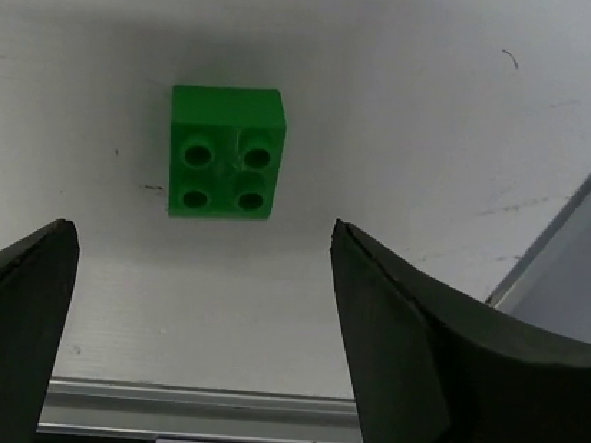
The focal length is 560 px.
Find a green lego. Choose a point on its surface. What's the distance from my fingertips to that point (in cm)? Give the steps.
Where the fingertips would meet: pixel (203, 233), depth ≈ 14.9 cm
Green lego: pixel (228, 132), depth ≈ 15.3 cm
Ahead = object depth - fingertip depth = 15.3 - 14.9 = 0.4 cm
Right of the fingertips ≈ 0.7 cm
Down from the fingertips ≈ -2.7 cm
Total distance = √(ahead² + right² + down²) = √(0.4² + 0.7² + (-2.7)²) = 2.8 cm
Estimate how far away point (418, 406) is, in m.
0.08
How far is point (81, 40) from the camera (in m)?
0.15
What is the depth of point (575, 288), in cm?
24.7
